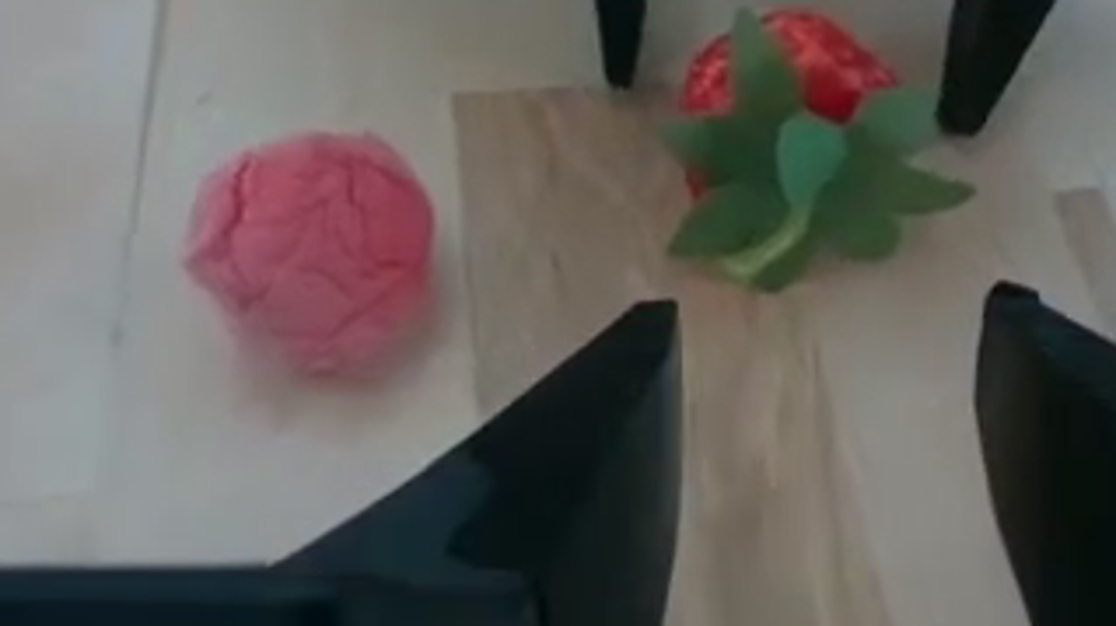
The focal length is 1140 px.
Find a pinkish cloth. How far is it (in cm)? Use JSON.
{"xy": [313, 211], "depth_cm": 13.2}
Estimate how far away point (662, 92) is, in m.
0.178
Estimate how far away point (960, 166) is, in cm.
17.9
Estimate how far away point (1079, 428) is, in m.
0.081
